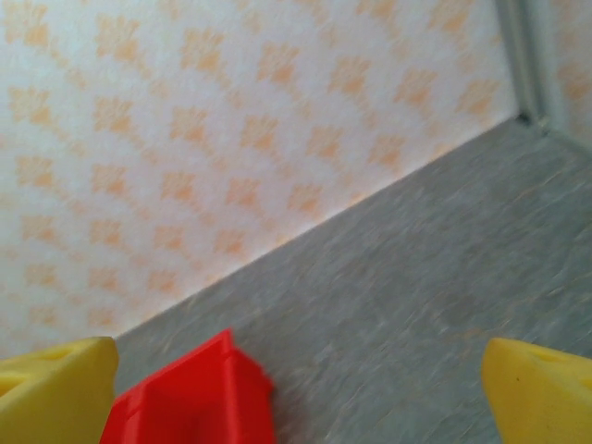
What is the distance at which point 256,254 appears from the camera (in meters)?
0.591

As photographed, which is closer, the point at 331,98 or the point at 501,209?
the point at 501,209

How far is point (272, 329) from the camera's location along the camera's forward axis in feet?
1.487

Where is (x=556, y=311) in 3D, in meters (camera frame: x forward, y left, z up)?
(0.297, -0.213, -0.077)

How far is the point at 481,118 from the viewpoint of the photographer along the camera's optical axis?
0.523 m

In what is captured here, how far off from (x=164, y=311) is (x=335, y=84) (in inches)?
18.10

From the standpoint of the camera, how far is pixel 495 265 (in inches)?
13.97

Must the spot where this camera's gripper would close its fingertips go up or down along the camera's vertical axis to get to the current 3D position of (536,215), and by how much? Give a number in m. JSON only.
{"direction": "up", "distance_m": 0.039}

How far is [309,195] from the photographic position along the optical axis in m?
0.561

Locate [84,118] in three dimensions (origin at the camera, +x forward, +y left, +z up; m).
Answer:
(0.460, 0.276, 0.129)

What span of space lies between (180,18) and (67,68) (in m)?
0.150

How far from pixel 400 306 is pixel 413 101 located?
28.8 centimetres

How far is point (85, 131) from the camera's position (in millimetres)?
469

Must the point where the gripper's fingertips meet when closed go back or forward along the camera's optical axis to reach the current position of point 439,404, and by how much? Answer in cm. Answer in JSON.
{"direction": "forward", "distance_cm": 20.1}

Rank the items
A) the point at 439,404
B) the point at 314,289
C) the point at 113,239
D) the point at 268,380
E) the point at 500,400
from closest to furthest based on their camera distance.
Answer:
the point at 500,400
the point at 439,404
the point at 268,380
the point at 314,289
the point at 113,239

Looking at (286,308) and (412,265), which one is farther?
(286,308)

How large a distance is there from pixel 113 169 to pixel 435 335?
457 mm

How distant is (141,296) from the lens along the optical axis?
629 millimetres

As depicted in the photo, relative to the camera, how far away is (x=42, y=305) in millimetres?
614

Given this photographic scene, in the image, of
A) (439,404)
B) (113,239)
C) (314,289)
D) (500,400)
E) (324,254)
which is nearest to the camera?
(500,400)

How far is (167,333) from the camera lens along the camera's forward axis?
1.854 ft

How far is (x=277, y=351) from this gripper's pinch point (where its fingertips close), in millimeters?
354

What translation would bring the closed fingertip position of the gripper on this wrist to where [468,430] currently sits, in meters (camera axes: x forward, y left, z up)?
(0.178, -0.128, -0.125)

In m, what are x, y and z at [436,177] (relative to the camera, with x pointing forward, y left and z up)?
(0.492, -0.186, 0.057)

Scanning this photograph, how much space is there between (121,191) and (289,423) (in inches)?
15.09

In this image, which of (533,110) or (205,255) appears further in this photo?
(205,255)

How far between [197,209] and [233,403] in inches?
12.51
